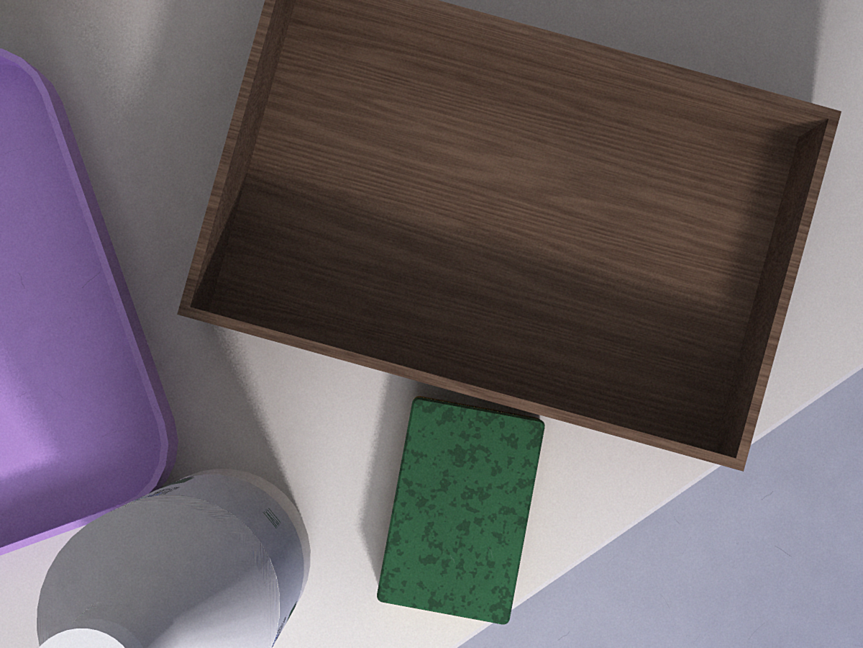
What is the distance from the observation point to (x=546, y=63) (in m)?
0.743

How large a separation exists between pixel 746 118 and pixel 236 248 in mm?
225

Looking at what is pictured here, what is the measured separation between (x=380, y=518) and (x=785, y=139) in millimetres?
240

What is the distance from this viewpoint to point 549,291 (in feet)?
2.467

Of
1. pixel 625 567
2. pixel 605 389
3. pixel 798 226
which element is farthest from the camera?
pixel 625 567

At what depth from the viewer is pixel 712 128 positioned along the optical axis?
0.753 meters

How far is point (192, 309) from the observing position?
0.694m

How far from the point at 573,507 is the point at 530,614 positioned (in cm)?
62.5

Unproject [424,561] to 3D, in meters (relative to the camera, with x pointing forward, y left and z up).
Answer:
(0.723, 0.003, -0.098)

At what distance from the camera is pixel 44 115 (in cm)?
75.4

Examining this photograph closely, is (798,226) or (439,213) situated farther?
(439,213)

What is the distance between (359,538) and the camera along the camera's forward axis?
0.753 metres

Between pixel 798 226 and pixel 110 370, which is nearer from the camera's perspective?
pixel 798 226

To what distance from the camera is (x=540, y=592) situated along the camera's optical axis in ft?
4.464

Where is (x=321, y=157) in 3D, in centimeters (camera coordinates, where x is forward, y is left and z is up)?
(75.3, 4.7, 7.2)

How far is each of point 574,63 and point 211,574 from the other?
0.291 m

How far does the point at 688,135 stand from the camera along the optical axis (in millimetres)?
753
